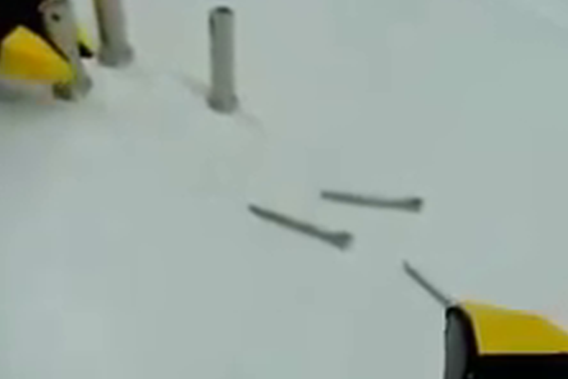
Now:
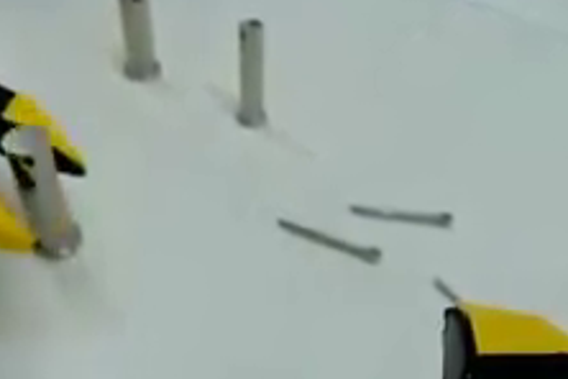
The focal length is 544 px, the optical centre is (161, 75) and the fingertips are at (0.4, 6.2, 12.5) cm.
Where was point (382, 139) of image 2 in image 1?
[354, 124]
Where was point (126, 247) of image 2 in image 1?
[103, 236]
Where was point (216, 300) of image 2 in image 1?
[190, 288]
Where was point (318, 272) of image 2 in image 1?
[290, 260]
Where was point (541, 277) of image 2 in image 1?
[517, 266]
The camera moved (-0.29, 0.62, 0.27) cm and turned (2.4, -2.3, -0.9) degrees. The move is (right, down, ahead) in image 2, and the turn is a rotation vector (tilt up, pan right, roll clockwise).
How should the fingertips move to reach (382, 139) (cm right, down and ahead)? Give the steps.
Same point in image 1: (354, 124)
Lens distortion: too large to triangulate
Depth ≈ 29.5 cm
Right of the camera ≈ 12.8 cm
Down from the camera ≈ 3.7 cm
From the fingertips = (right, down, depth) − fingertips = (12.8, 3.7, 29.5) − (0.4, 6.2, 12.5) = (12.4, -2.5, 17.0) cm
Would closing now pinch that exact spot? no
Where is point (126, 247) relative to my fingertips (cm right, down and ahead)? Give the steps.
Same point in image 1: (103, 236)
Lens distortion: too large to triangulate
Depth ≈ 24.6 cm
Right of the camera ≈ -1.7 cm
Down from the camera ≈ 8.0 cm
From the fingertips = (right, down, depth) − fingertips = (-1.7, 8.0, 24.6) − (0.4, 6.2, 12.5) = (-2.1, 1.8, 12.1) cm
Would closing now pinch that exact spot? no
